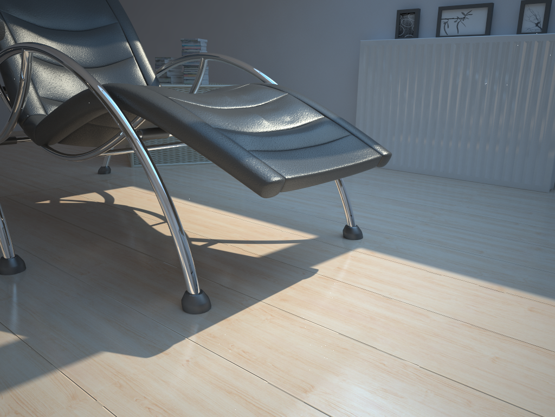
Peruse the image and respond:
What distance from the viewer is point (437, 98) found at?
282 centimetres

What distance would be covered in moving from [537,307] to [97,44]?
2028 millimetres

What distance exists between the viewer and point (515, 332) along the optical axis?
3.75 feet

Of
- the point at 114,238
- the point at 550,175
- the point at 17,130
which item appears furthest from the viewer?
the point at 17,130

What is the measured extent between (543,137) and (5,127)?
250 cm

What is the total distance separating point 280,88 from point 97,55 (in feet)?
3.11

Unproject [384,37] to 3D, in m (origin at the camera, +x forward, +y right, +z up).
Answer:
(3.09, 0.69, 1.10)

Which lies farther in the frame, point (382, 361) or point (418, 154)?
point (418, 154)

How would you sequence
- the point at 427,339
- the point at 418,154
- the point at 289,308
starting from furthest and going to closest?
1. the point at 418,154
2. the point at 289,308
3. the point at 427,339

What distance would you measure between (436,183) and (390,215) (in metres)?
0.78

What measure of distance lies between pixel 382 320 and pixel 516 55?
197 cm

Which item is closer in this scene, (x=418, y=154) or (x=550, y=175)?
(x=550, y=175)

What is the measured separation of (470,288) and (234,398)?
81 centimetres

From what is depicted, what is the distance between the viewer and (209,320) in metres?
1.18

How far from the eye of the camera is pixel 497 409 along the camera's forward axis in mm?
876

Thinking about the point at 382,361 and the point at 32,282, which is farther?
the point at 32,282

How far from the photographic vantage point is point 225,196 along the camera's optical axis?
7.74 feet

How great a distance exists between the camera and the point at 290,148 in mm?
1350

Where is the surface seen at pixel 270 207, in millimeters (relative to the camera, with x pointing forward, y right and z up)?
(2189, -31, 6)

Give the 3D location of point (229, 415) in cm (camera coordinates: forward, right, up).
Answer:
(85, -8, -37)

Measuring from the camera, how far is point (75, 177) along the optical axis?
2.73m

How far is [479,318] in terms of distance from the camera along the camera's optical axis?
3.95 ft

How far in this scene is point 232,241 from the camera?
1.73 meters
